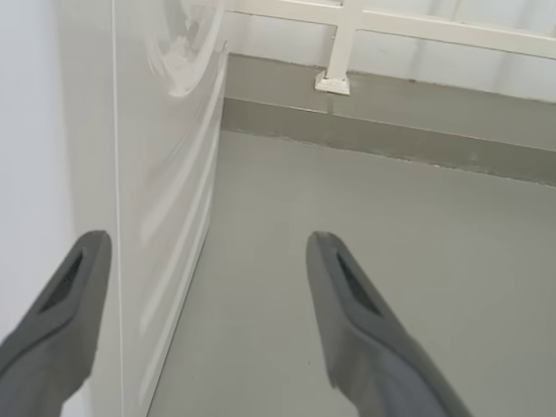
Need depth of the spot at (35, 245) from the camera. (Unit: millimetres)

Somewhere near 208 mm.

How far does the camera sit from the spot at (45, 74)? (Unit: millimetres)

Roughly 162 mm.

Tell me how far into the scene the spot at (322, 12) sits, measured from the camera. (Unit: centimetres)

Roughly 108.5 cm.

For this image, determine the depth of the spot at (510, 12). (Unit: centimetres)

Around 116.5 cm.

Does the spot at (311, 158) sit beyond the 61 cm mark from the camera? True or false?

True

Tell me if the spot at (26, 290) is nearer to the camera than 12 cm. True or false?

False

